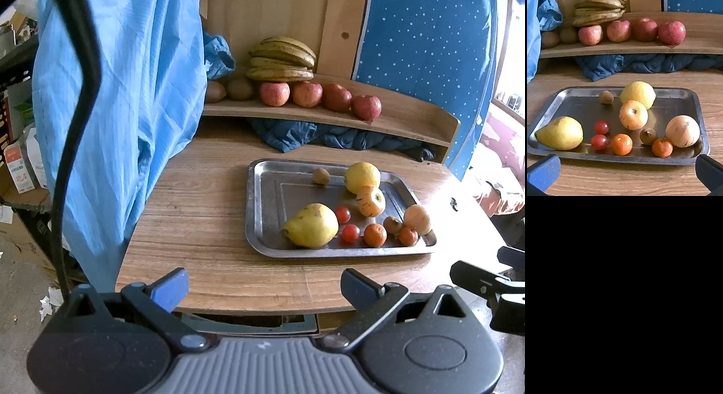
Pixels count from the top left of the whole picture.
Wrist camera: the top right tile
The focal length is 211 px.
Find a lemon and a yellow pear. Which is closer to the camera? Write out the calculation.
Lemon: pixel (638, 95), depth: about 36.4 cm
Yellow pear: pixel (561, 133), depth: about 29.4 cm
Comparison: 29.4 < 36.4
Closer: yellow pear
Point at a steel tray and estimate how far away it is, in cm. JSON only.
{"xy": [575, 103], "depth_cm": 43.0}
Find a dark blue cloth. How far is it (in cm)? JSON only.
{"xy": [653, 65], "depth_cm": 51.6}
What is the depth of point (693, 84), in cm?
46.1
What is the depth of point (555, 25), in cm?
54.1
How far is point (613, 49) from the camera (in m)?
0.50
